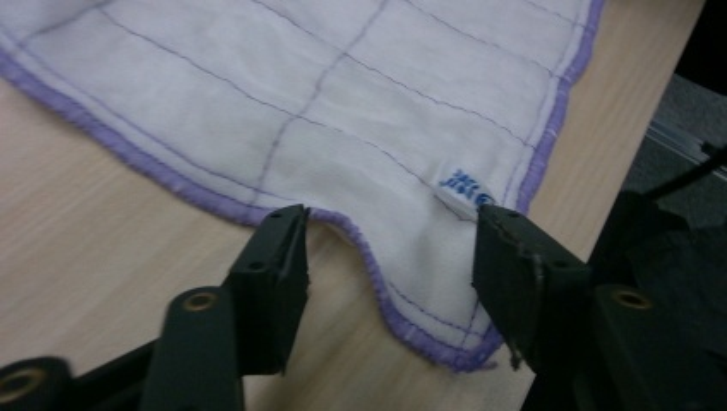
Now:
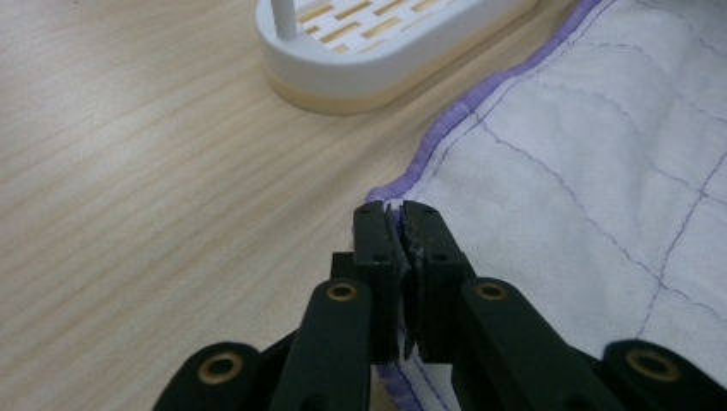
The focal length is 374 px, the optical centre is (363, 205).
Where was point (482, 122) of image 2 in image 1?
out of view
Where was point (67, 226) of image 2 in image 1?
out of view
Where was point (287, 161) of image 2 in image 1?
out of view
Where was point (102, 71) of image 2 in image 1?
out of view
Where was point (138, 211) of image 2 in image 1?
out of view
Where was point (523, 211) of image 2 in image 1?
out of view
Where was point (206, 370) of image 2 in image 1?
on the gripper
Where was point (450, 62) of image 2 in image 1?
out of view
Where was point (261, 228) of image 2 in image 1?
out of view
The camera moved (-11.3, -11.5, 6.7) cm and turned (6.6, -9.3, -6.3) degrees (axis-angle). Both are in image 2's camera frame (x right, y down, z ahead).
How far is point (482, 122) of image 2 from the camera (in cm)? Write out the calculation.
In image 1: out of view, so can't triangulate
Depth by eye ≈ 14.0 cm
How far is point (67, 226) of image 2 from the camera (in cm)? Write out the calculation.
In image 1: out of view, so can't triangulate
Depth by eye ≈ 12.1 cm
